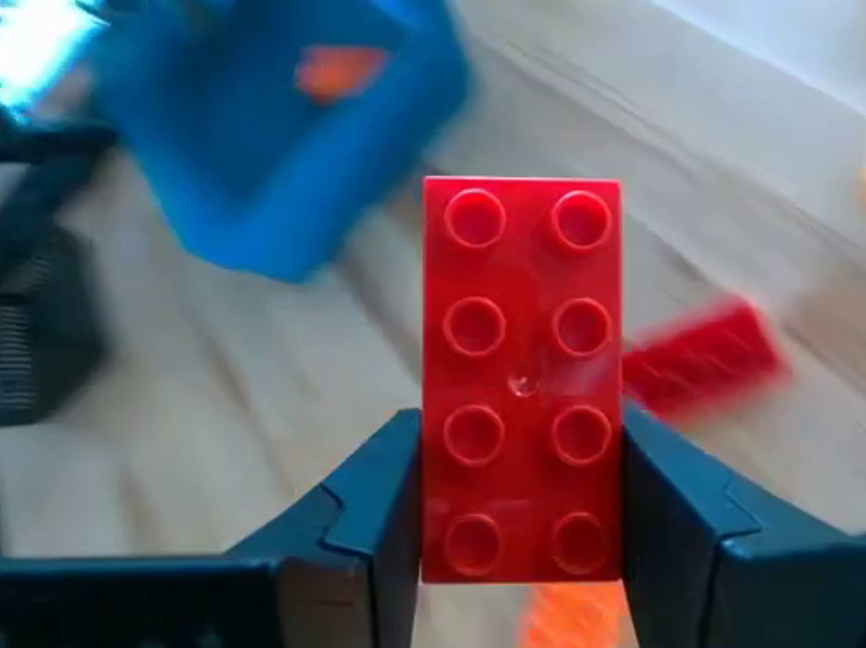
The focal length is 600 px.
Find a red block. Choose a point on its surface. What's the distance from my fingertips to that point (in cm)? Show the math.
Where the fingertips would meet: at (511, 433), depth ≈ 10.9 cm
Red block: at (520, 367), depth ≈ 9.2 cm
Forward = object depth - fingertip depth = 9.2 - 10.9 = -1.7 cm
Right of the fingertips ≈ 0.0 cm
Down from the fingertips ≈ -1.3 cm
Straight-line distance = sqrt(forward^2 + right^2 + down^2) = sqrt((-1.7)^2 + 0.0^2 + (-1.3)^2) = 2.1 cm
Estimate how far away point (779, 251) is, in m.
0.246
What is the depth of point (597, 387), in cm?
9.2
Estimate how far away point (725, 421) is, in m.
0.237
